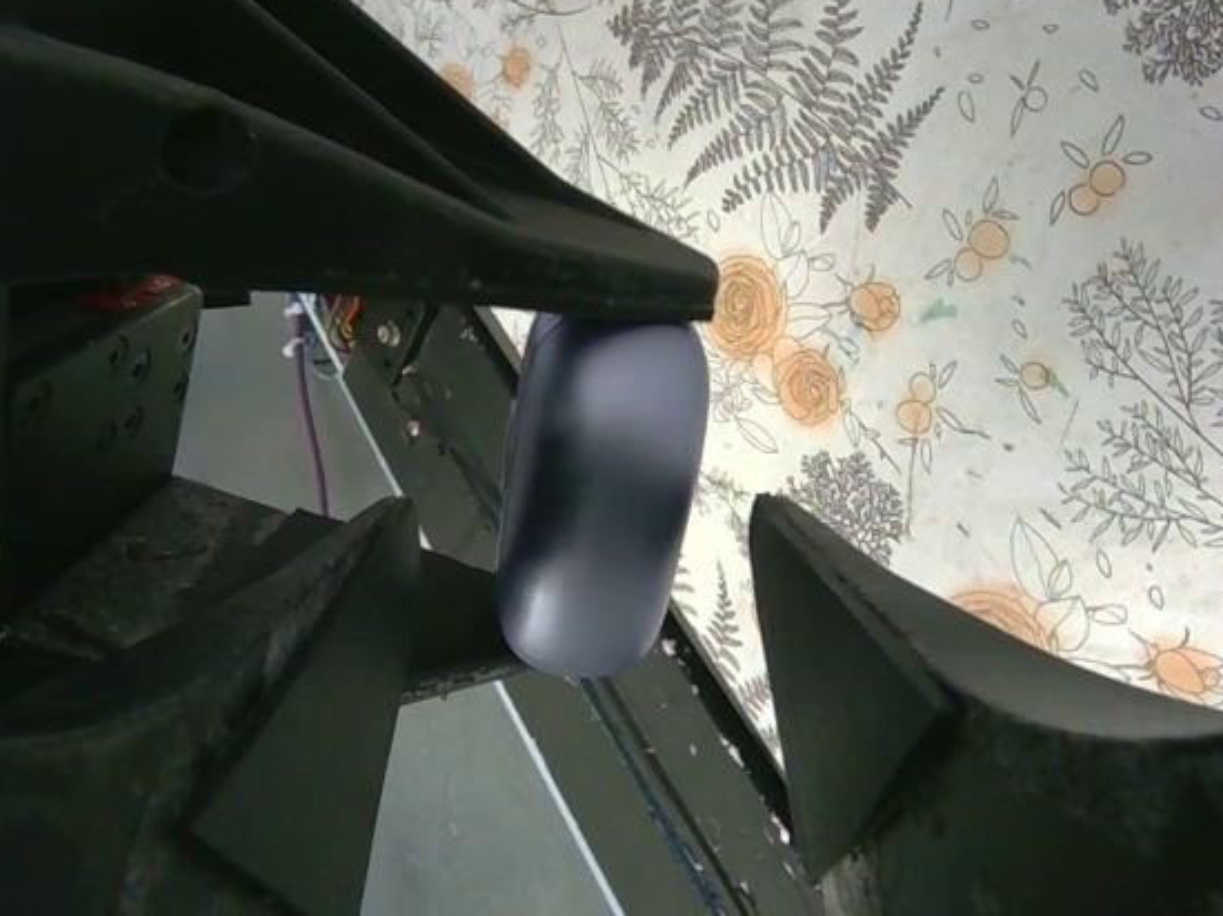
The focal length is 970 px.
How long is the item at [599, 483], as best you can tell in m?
0.053
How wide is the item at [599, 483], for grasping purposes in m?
0.027
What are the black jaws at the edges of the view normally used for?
Gripping and holding objects
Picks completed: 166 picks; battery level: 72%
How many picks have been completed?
166 picks have been completed.
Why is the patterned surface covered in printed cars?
It isn't printed with cars; it has a pattern of flowers, ferns and other plants.
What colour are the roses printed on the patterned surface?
Orange
